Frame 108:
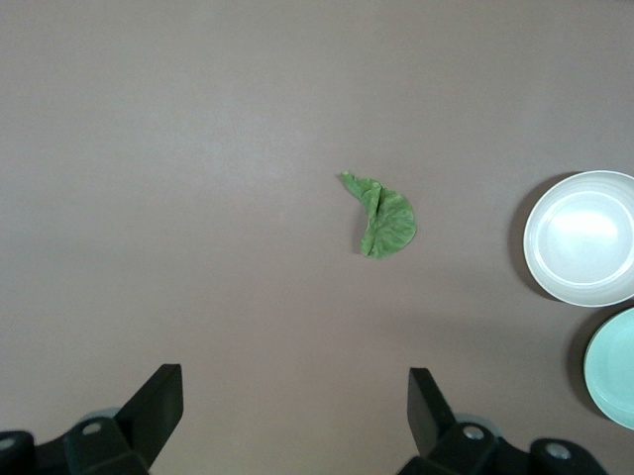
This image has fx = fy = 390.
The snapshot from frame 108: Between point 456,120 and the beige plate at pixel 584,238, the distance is 259 millimetres.
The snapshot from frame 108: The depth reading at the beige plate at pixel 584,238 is 566 millimetres.
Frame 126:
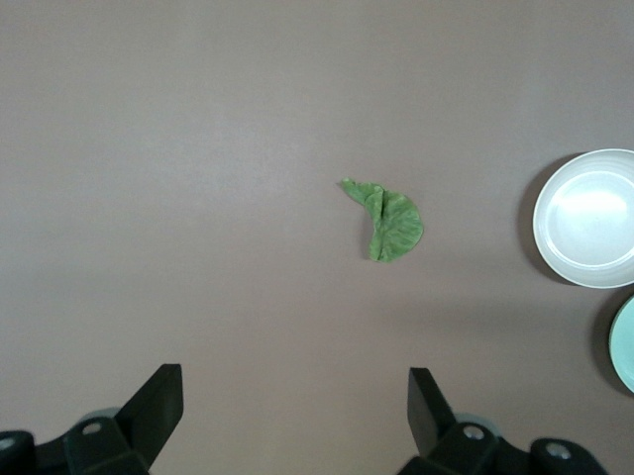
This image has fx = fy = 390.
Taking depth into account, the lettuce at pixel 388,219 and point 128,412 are 503 millimetres apart.
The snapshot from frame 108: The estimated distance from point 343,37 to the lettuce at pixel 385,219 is 281 millimetres.
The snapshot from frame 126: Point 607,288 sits 572 millimetres from the camera.
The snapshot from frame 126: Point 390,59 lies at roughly 565 millimetres from the camera.
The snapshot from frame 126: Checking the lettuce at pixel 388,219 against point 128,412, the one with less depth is point 128,412.
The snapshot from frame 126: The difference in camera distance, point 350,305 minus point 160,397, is 480 millimetres.
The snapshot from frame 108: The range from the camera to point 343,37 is 573 millimetres.
